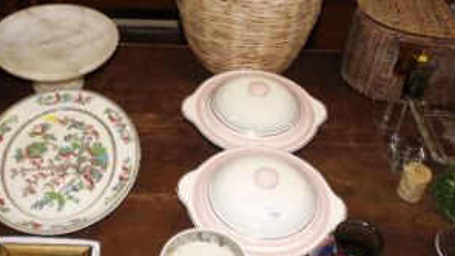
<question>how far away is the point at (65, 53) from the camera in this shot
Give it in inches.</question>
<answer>Approx. 57.5 inches</answer>
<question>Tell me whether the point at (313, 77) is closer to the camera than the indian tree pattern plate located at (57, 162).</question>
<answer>No</answer>
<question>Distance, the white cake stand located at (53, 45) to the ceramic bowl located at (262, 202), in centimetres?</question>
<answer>Approx. 52.9 centimetres</answer>
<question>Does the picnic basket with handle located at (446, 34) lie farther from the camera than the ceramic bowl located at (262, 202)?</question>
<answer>Yes</answer>
